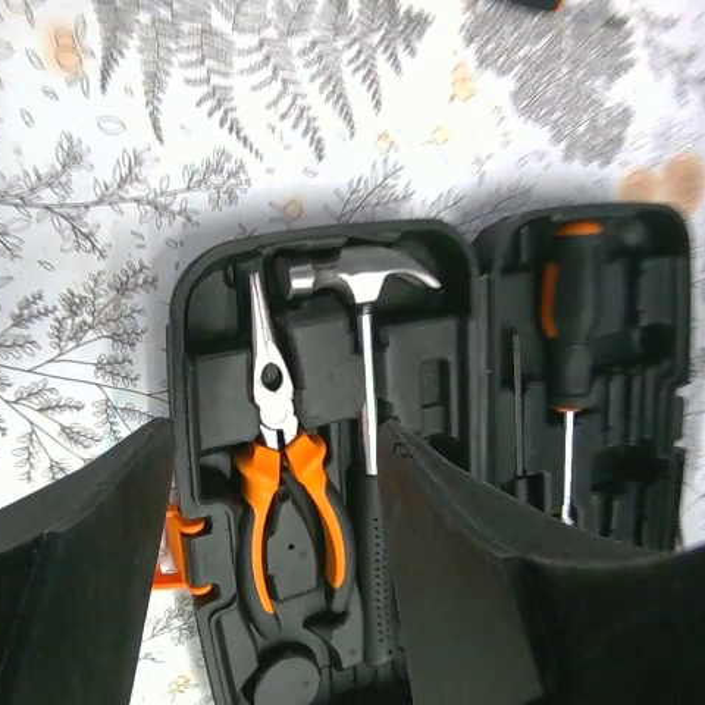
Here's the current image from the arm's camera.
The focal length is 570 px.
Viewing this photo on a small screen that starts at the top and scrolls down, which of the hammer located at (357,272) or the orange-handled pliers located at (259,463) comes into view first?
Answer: the hammer
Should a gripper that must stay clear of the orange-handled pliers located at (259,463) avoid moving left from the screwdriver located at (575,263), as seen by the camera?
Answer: yes
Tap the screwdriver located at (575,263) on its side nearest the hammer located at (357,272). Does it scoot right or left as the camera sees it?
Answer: right
